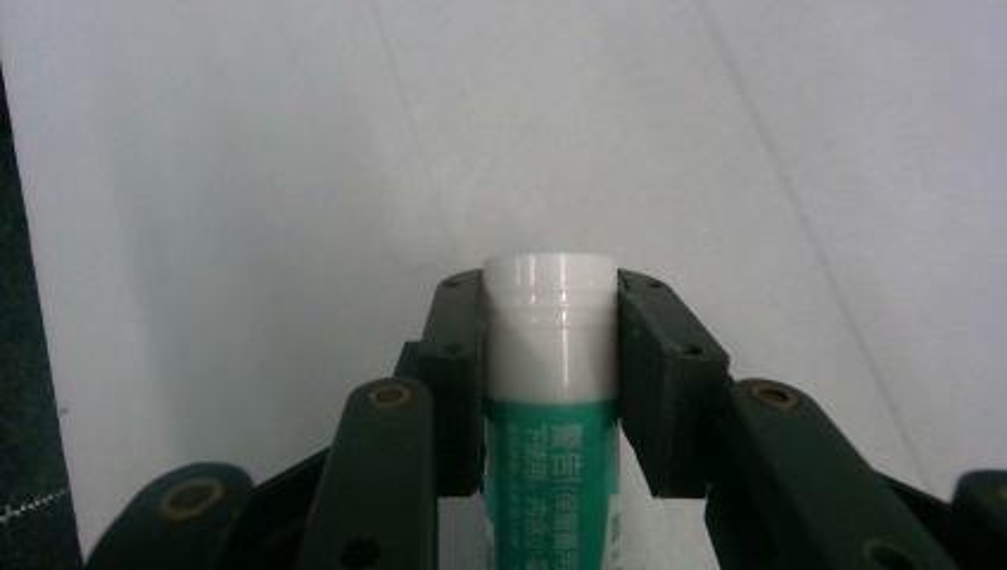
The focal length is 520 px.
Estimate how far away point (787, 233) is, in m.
0.139
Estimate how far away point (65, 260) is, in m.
0.138
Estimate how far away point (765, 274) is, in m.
0.137
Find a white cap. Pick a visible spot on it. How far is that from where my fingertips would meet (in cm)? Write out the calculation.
Where the fingertips would meet: at (543, 314), depth ≈ 11.2 cm
White cap: at (552, 357), depth ≈ 8.6 cm
Forward = object depth - fingertip depth = 8.6 - 11.2 = -2.6 cm
Right of the fingertips ≈ -0.1 cm
Down from the fingertips ≈ 0.6 cm
Distance = sqrt(forward^2 + right^2 + down^2) = sqrt((-2.6)^2 + (-0.1)^2 + 0.6^2) = 2.7 cm
